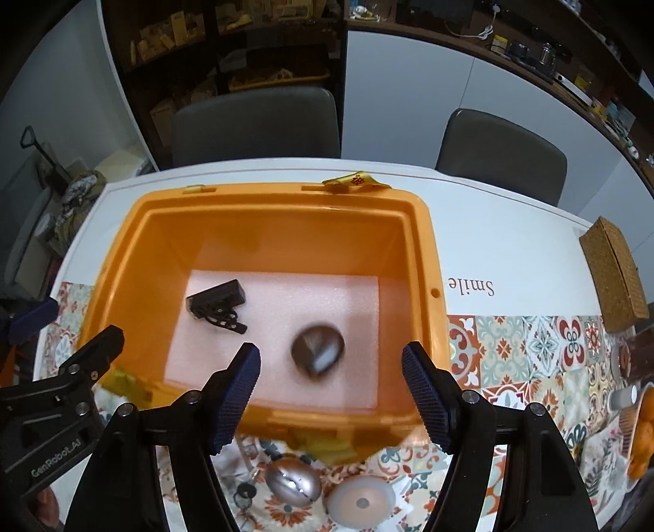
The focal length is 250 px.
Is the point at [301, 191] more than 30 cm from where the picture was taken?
No.

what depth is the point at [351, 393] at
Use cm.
25.5

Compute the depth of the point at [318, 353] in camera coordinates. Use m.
0.244

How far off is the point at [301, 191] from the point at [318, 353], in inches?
6.0

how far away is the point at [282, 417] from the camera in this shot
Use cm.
12.7

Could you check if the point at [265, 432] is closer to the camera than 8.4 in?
Yes.

